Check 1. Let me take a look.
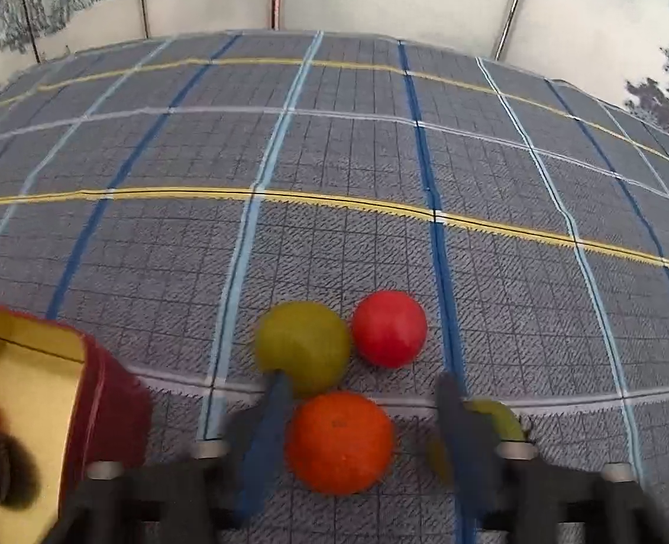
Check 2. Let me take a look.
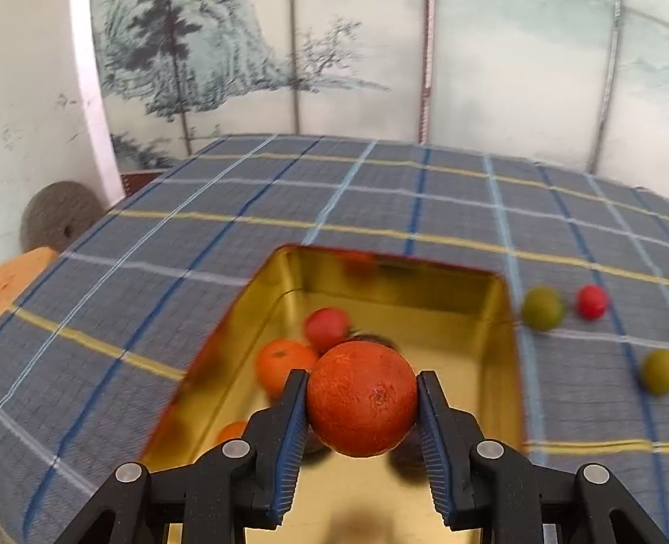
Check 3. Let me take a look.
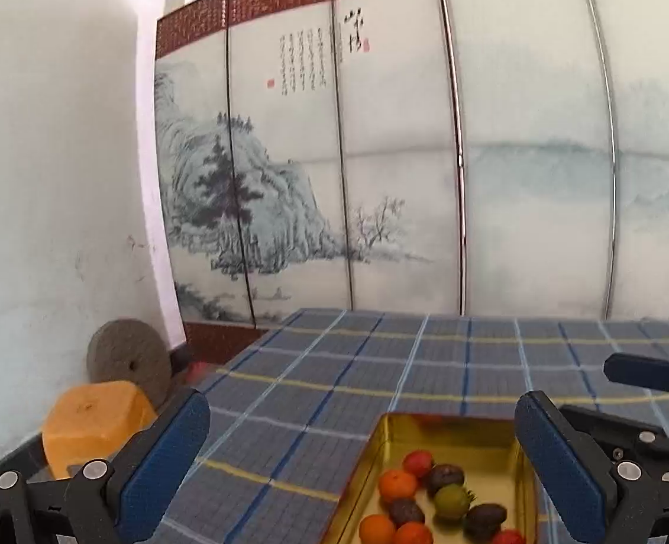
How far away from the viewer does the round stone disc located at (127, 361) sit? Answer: Estimated at 147.1 cm.
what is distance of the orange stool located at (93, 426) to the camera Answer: 69.3 cm or so.
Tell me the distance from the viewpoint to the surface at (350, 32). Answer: Somewhere near 116.2 cm.
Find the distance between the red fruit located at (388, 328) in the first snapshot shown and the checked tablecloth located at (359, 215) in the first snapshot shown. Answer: I'd say 8.5 cm.
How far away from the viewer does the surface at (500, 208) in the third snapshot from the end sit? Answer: The camera is 21.4 cm from the surface at (500, 208) in the third snapshot from the end.
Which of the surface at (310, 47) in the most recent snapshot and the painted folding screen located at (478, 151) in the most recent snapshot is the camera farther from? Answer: The surface at (310, 47) in the most recent snapshot is the more distant one.
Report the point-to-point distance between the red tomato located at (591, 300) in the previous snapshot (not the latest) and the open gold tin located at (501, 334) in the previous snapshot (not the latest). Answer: About 11.4 cm, straight-line.
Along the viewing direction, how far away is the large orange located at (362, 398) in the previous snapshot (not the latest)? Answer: About 9.3 cm from the camera.
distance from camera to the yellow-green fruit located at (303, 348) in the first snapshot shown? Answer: Maybe 12.4 cm.
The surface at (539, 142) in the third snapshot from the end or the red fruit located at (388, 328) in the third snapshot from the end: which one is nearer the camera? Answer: The red fruit located at (388, 328) in the third snapshot from the end is closer.
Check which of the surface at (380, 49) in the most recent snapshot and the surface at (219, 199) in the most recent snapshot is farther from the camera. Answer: I think the surface at (219, 199) in the most recent snapshot.
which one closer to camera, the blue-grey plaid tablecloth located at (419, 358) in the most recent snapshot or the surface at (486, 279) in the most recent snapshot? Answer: The blue-grey plaid tablecloth located at (419, 358) in the most recent snapshot is the nearer one.
